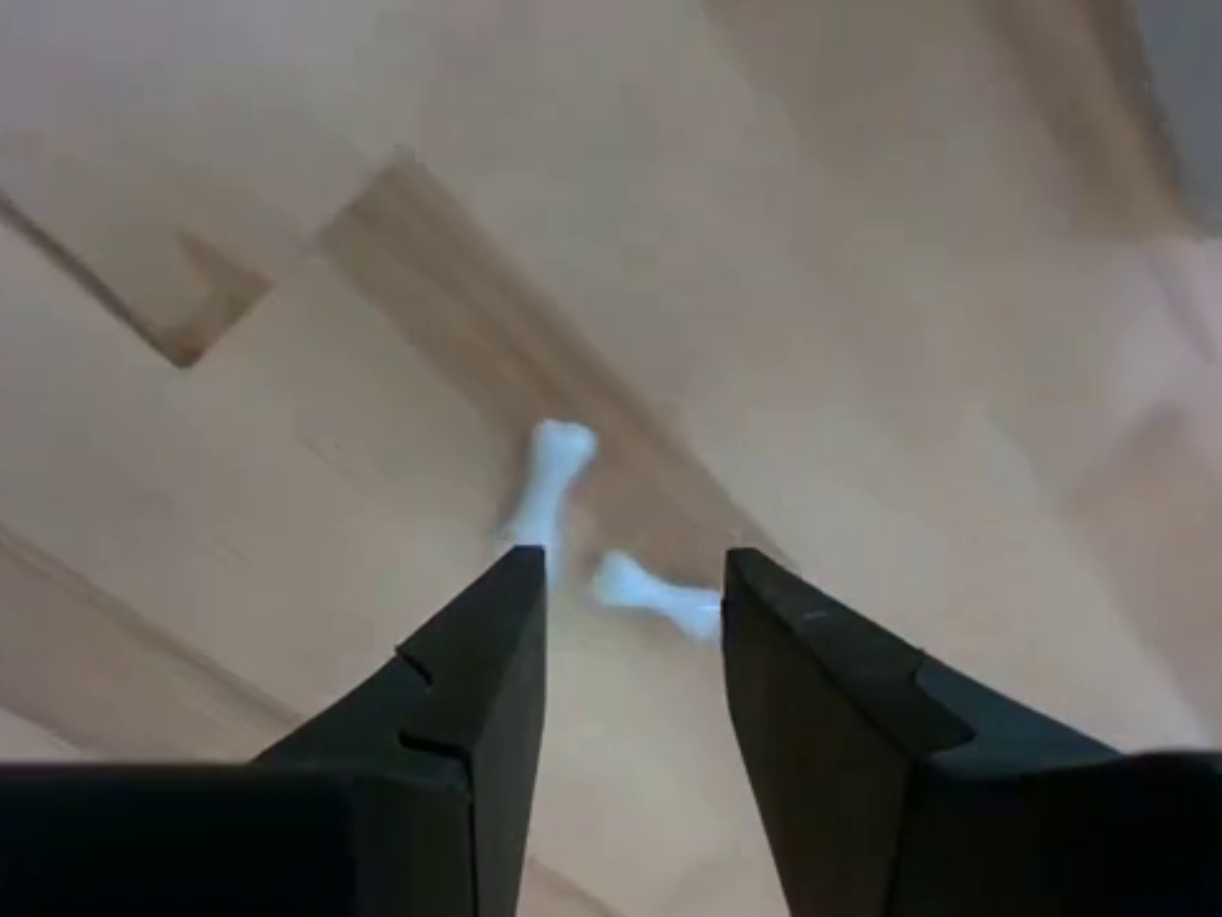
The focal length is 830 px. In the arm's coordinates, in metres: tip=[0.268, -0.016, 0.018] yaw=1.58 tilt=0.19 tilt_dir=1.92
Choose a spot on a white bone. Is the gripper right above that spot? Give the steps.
White bone: at (625, 587)
Where the gripper would land: (604, 516)
Offset right in the picture ≈ 0.003 m
Offset up in the picture ≈ -0.013 m
Picture right, in the arm's axes = (cos(yaw), sin(yaw)) = (cos(1.58), sin(1.58)) = (-0.009, 1.000)
Picture up, in the arm's axes = (-sin(yaw), cos(yaw)) = (-1.000, -0.009)
Move = offset right × picture right + offset up × picture up = 0.003 × (-0.009, 1.000) + (-0.013) × (-1.000, -0.009) = (0.013, 0.003) m
Goal = tip + move = (0.268, -0.016) + (0.013, 0.003) = (0.281, -0.013) m
Distance to move = √(0.013² + 0.003²) = 0.013 m
Lined up (within 0.02 m)? 0.013 < 0.02, so yes
